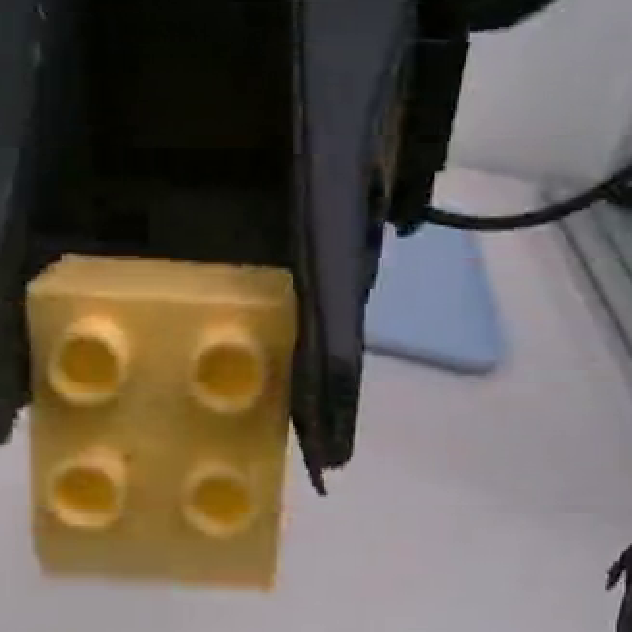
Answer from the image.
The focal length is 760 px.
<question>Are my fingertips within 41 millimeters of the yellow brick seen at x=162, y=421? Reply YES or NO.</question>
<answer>YES</answer>
